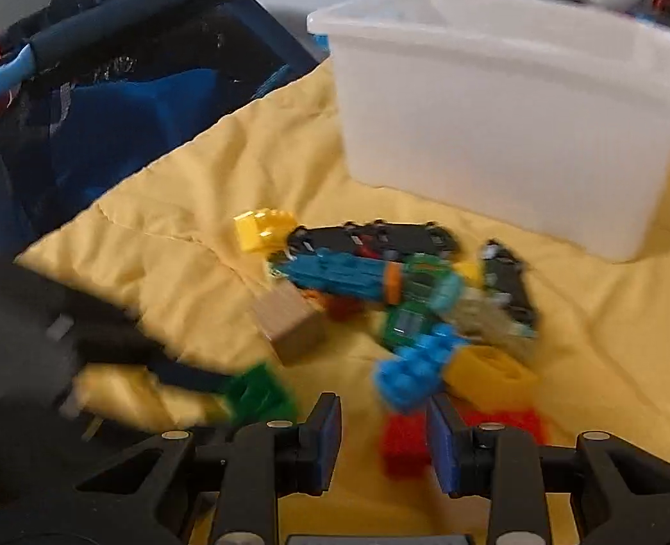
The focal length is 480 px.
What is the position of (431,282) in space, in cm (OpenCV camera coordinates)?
(4.9, 0.5, 23.9)

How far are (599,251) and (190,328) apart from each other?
0.252 metres

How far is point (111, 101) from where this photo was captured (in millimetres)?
595

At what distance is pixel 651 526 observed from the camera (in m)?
0.049

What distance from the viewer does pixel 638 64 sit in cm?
28.8

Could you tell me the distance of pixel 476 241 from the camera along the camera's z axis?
0.286m

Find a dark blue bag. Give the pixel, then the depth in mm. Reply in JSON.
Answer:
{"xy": [100, 78], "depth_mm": 595}

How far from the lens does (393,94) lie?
0.290m

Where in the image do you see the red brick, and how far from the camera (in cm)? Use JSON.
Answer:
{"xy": [410, 442], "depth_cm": 18.0}

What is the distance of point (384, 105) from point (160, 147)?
0.406 meters

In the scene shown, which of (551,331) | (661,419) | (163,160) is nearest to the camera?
(661,419)

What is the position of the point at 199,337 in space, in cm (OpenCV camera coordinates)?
(-7.5, 3.5, 25.5)

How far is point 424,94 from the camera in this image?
0.278m

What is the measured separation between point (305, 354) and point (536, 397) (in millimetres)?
116

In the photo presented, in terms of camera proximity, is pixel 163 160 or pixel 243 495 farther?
pixel 163 160

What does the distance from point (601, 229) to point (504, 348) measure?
0.116 meters

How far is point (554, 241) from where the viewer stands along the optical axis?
28.2 cm

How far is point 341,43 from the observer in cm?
28.5

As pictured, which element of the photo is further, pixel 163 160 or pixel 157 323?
pixel 163 160

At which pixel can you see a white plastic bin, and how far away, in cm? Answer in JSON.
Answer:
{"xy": [510, 117], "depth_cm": 25.5}
